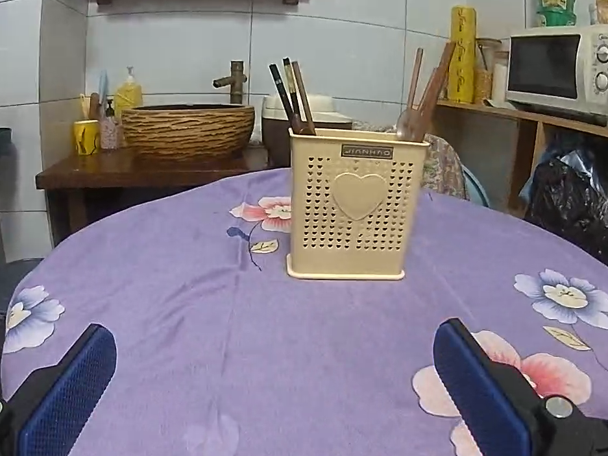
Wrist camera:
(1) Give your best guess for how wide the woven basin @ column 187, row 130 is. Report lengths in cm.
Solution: 14.2 cm
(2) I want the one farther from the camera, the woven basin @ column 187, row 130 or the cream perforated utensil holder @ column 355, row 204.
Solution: The woven basin
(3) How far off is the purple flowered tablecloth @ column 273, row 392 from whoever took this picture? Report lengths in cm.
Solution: 25.8 cm
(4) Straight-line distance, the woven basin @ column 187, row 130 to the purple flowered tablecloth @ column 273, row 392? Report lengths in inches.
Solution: 31.1 in
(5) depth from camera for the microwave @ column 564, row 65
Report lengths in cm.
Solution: 82.3 cm
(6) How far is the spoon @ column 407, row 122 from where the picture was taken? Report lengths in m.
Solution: 0.421 m
